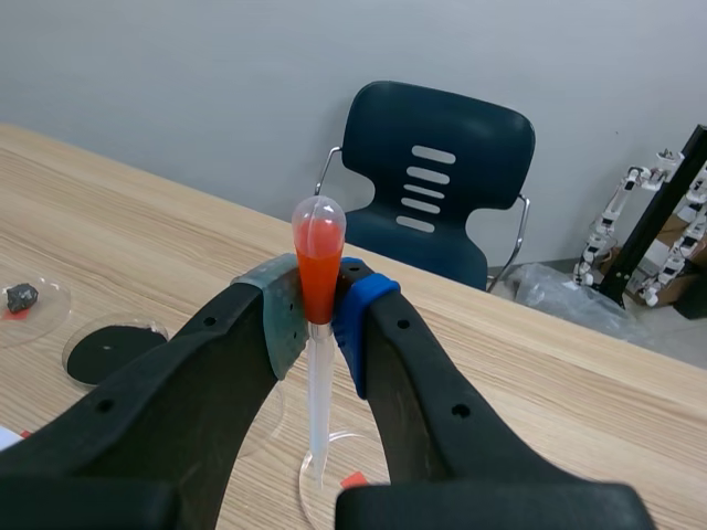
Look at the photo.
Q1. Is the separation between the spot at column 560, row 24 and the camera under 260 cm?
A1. yes

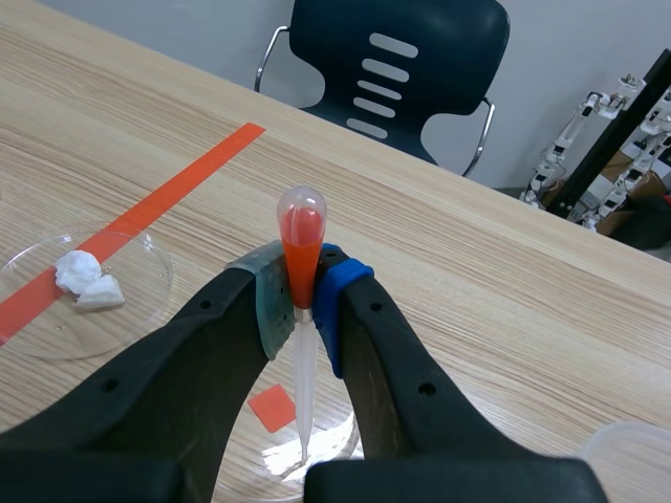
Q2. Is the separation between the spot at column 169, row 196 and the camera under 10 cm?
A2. no

